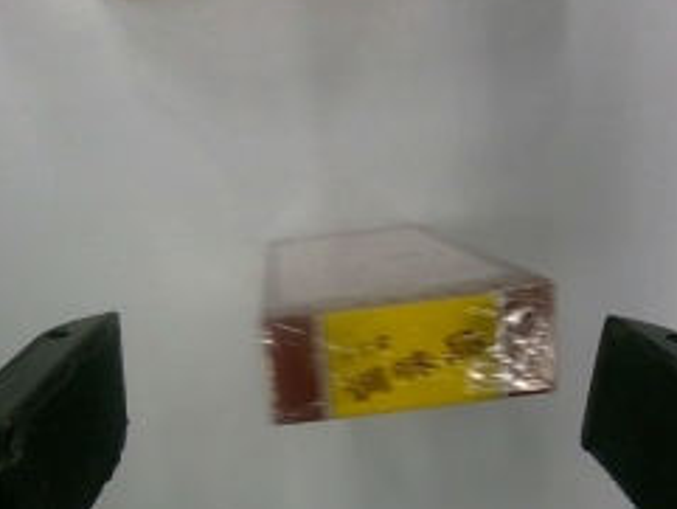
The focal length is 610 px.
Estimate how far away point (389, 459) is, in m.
0.263
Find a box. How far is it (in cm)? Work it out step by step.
Location: (408, 324)
Edge pixels: (262, 335), (552, 302)
Span in pixels = √((552 - 262)² + (335 - 302)²) = 292 px
True span ≈ 5.9 cm
Depth = focal length · true span / span in pixels = 610 · 5.9 / 292 = 12.3 cm
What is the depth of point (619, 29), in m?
0.225
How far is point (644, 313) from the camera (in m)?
0.251
